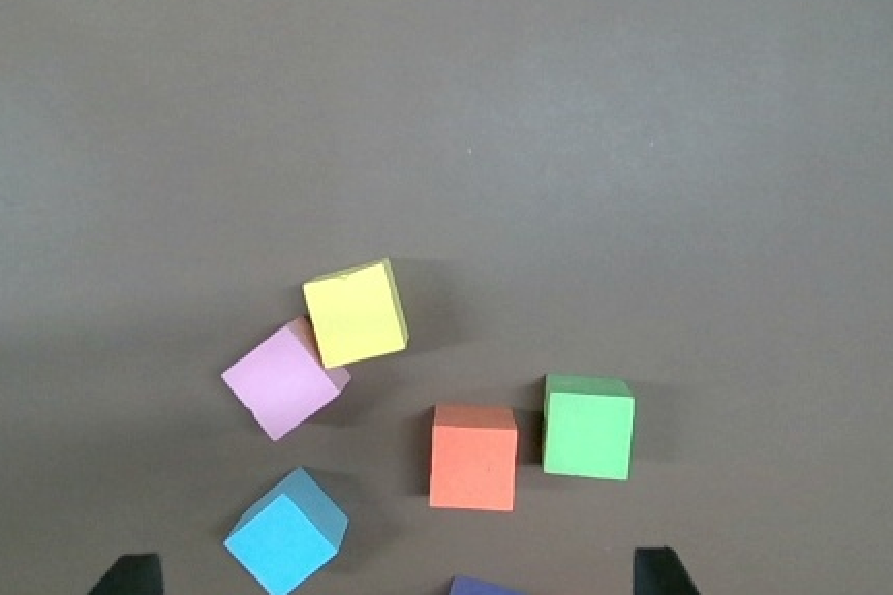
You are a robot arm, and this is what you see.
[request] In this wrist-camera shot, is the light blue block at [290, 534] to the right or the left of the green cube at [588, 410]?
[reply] left
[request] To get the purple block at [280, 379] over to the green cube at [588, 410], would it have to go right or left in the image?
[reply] right
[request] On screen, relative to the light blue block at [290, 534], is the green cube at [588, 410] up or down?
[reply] up
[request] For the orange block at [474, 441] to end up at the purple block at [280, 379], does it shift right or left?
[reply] left
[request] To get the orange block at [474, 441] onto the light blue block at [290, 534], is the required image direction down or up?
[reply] down
